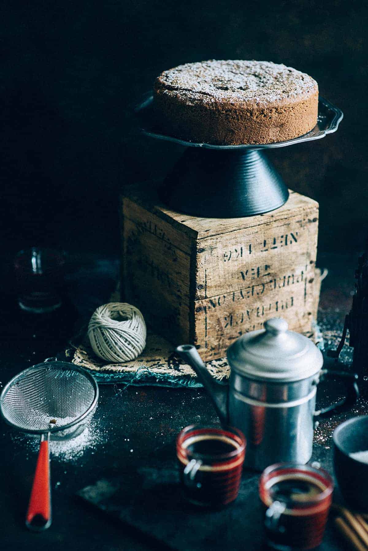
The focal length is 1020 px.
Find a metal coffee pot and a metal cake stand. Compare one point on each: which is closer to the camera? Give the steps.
Metal coffee pot: pixel (272, 392), depth: about 104.1 cm
Metal cake stand: pixel (228, 171), depth: about 126.0 cm
Comparison: 104.1 < 126.0
Answer: metal coffee pot
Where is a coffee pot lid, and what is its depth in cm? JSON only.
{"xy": [274, 354], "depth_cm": 103.9}
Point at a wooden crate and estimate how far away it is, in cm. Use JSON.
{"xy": [217, 269], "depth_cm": 126.2}
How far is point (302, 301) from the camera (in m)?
1.362
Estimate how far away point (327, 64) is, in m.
1.473
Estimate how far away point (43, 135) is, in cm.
152.9
